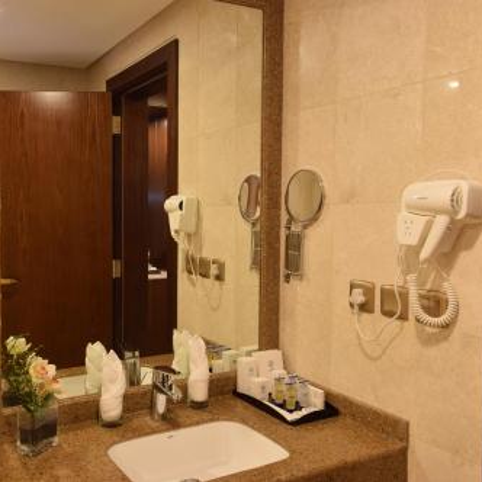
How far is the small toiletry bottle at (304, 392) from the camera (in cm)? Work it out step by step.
Opposite edges: (301, 377), (304, 407)
Actual size ~ 8.6 cm
Apparent size = sqrt((304 - 301)**2 + (407 - 377)**2) = 30 px
Focal length ~ 530 px
Depth = focal length * actual size / apparent size = 530 * 8.6 / 30 = 151.9 cm
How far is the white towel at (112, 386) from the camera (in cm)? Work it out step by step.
Opposite edges: (113, 350), (107, 424)
Actual size ~ 19.4 cm
Apparent size = sqrt((113 - 107)**2 + (424 - 350)**2) = 74 px
Depth = focal length * actual size / apparent size = 530 * 19.4 / 74 = 138.9 cm
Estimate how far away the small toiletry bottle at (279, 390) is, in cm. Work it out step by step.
Opposite edges: (280, 375), (278, 406)
Actual size ~ 9.0 cm
Apparent size = sqrt((280 - 278)**2 + (406 - 375)**2) = 31 px
Depth = focal length * actual size / apparent size = 530 * 9.0 / 31 = 153.9 cm
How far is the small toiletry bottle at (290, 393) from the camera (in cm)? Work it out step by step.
Opposite edges: (291, 374), (290, 411)
Actual size ~ 10.4 cm
Apparent size = sqrt((291 - 290)**2 + (411 - 374)**2) = 37 px
Depth = focal length * actual size / apparent size = 530 * 10.4 / 37 = 149.0 cm
